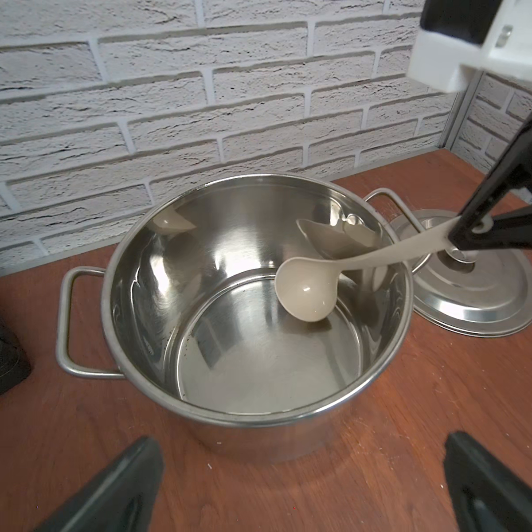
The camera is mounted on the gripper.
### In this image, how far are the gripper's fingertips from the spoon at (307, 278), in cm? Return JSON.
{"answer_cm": 27.3}

